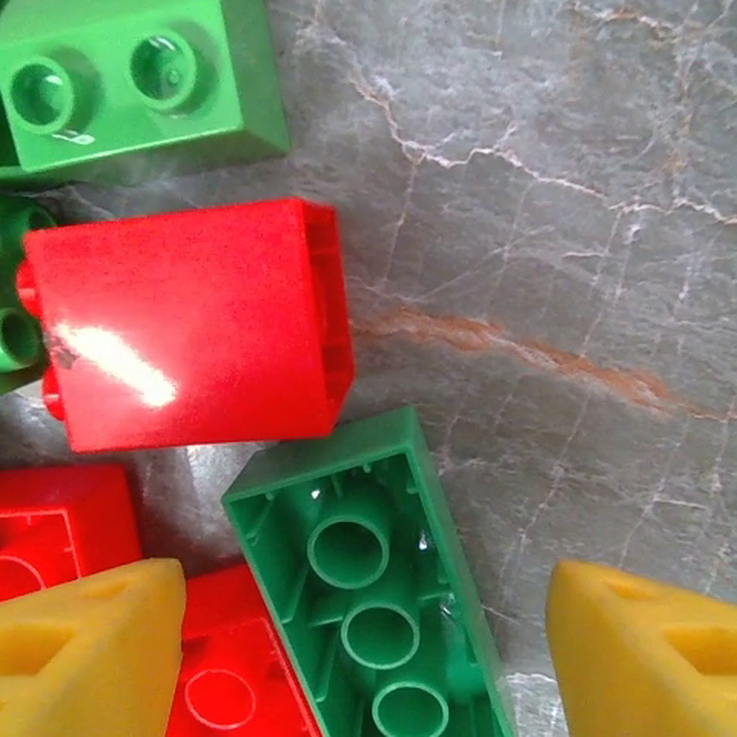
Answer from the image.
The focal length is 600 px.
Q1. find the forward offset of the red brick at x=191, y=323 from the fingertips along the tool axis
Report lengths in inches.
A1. About 0.2 inches along the axis.

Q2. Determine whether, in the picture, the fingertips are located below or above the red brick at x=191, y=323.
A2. The fingertips appear below the red brick at x=191, y=323 in the picture.

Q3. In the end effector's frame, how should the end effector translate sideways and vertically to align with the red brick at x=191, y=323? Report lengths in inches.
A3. Move 0.9 inches left and 1.7 inches up.

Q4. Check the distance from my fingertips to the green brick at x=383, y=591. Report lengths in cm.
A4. 0.6 centimeters in a straight line.

